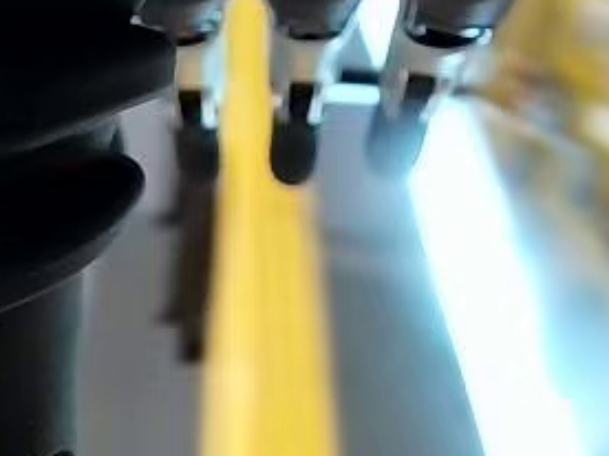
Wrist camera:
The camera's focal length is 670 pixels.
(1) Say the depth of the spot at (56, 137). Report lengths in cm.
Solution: 6.4cm.
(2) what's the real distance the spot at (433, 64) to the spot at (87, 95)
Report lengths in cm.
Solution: 9.1cm.
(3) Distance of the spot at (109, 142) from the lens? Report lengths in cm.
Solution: 7.7cm.
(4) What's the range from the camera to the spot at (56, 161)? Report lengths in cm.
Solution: 6.9cm.
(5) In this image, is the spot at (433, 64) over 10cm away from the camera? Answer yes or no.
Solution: Yes.
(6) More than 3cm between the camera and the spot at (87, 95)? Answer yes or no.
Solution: Yes.
